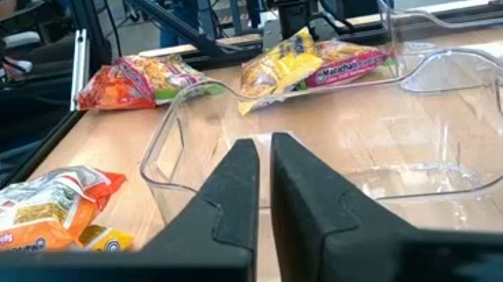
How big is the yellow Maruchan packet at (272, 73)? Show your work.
Real size ~ 10.9 cm
Edge pixels: (241, 92), (315, 48)
Size in the image = sqrt((315 - 241)**2 + (92 - 48)**2) = 86 px
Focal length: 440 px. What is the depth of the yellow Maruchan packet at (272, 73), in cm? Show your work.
Depth = focal length * real size / size in the image = 440 * 10.9 / 86 = 55.8 cm
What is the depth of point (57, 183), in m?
0.338
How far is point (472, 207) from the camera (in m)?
0.332
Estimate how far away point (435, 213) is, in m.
0.336
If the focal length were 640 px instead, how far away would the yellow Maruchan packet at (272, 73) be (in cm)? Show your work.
Depth = focal length * real size / size in the image = 640 * 10.9 / 86 = 81.1 cm
